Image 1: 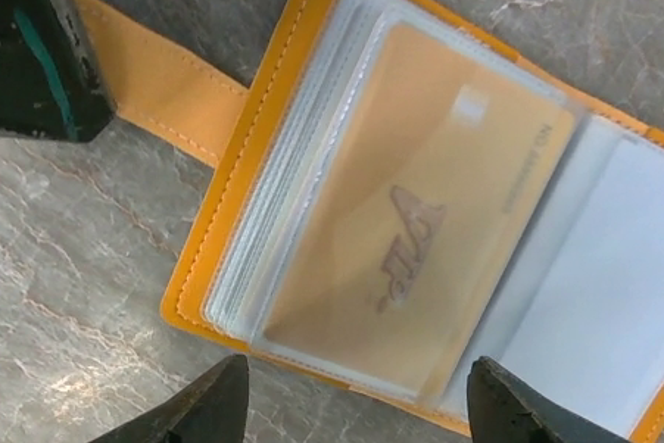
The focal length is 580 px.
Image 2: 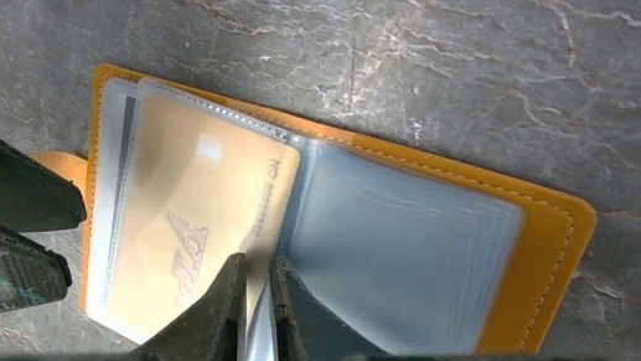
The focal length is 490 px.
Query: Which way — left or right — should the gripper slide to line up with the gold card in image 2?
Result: Left
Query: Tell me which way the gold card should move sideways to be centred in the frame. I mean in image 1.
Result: Left
